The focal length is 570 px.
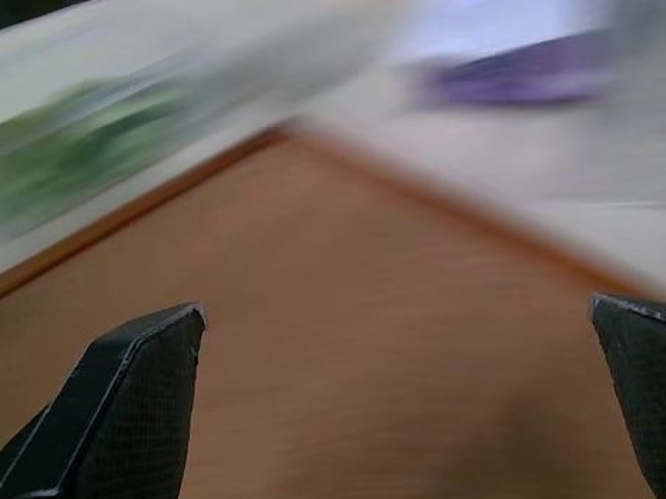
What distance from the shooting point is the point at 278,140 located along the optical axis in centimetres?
40.3

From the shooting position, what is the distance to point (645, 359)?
0.082 meters

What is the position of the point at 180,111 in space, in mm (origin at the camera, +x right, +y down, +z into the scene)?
(-120, -108, 457)

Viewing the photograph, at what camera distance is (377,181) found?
349mm

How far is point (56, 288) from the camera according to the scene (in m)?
0.320

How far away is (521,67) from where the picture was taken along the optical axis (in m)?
0.351

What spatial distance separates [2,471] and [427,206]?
28.4cm

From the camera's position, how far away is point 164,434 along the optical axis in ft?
0.260

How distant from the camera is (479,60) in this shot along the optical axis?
35.5 centimetres

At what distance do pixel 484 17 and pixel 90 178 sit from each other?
0.288 m

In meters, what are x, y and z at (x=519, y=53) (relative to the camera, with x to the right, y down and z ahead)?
(0.112, -0.118, 0.342)

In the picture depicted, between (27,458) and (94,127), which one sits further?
(94,127)

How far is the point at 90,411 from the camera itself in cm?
6.2

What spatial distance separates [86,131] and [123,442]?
42.4 centimetres

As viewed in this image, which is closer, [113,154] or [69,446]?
[69,446]

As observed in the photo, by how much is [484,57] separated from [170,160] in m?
0.227

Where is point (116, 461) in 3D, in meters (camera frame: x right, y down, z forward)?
(-0.025, 0.024, 0.064)

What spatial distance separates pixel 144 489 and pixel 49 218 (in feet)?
1.161

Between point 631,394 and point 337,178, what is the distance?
0.284m

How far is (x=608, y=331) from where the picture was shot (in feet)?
0.308

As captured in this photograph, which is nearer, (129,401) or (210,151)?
(129,401)
